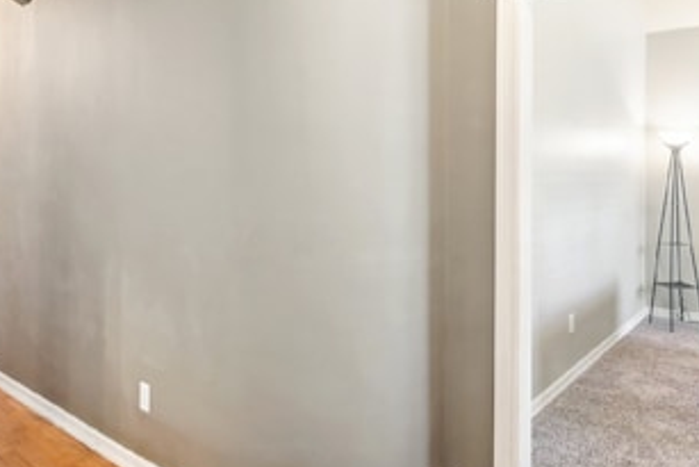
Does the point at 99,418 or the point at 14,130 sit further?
the point at 14,130

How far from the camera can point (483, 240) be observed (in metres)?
2.02

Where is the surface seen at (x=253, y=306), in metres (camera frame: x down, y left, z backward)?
(0.25, 0.32, -2.06)

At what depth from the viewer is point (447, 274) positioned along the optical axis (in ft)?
7.07

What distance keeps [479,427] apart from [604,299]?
235cm

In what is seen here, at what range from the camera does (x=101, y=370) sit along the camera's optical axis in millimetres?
2855

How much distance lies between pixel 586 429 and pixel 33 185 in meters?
3.31

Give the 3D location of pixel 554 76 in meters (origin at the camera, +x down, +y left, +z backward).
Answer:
(-0.99, -1.30, -3.07)

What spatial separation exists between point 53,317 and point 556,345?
284cm

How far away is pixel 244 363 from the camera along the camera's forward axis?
2111mm

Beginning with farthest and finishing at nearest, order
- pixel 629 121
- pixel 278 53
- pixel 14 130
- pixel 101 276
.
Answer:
pixel 629 121, pixel 14 130, pixel 101 276, pixel 278 53

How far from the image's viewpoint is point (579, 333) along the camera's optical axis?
352 centimetres

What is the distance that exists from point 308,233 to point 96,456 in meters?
1.68

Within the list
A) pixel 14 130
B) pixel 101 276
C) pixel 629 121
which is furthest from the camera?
pixel 629 121

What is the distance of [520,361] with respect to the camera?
197cm

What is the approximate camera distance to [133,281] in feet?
8.52

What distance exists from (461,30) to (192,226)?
4.32ft

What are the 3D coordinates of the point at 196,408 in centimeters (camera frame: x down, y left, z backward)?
(67, 56, -231)

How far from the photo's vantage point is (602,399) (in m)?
3.08

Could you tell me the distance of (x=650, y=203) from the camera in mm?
4820

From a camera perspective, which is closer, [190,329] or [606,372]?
[190,329]

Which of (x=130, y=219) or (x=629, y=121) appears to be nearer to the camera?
(x=130, y=219)

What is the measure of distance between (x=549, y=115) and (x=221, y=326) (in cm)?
221
